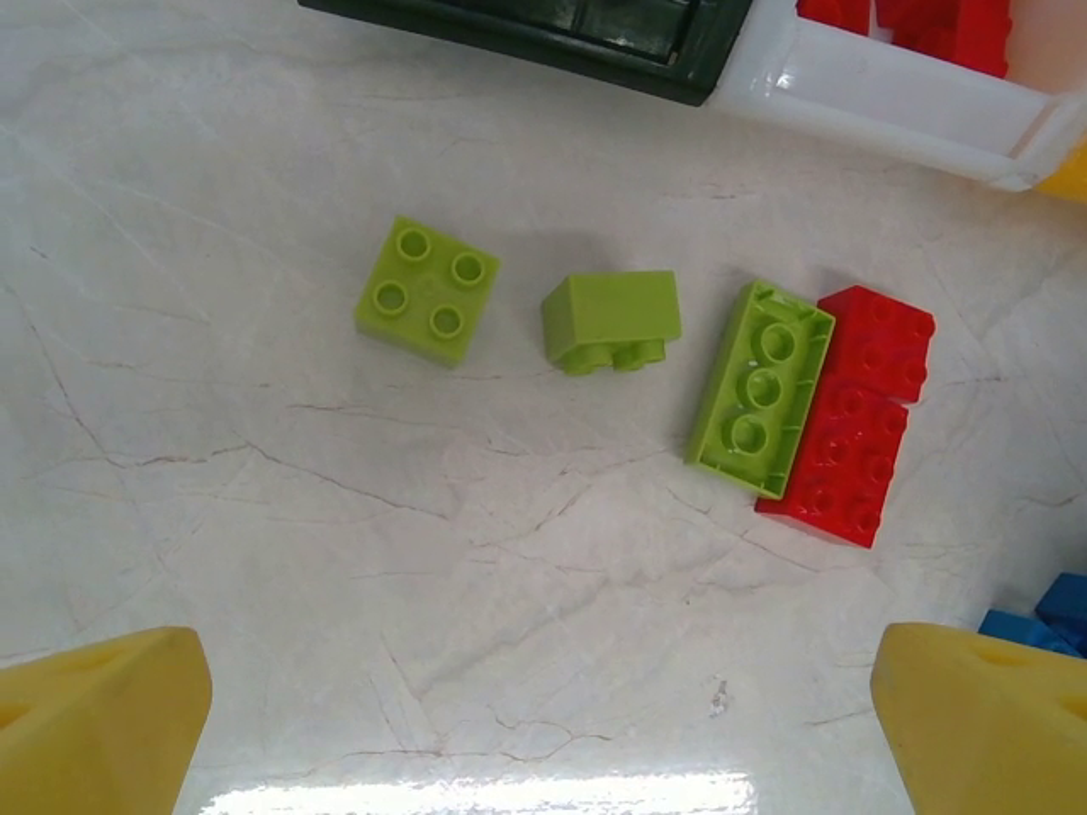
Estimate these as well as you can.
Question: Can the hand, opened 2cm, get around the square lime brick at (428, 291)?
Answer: no

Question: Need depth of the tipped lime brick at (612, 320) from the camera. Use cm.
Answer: 18.2cm

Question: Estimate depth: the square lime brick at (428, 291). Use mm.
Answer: 184mm

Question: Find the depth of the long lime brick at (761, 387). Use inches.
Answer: 8.5in

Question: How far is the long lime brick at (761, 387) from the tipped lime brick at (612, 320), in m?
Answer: 0.065m

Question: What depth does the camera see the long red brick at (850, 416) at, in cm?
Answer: 20.6cm

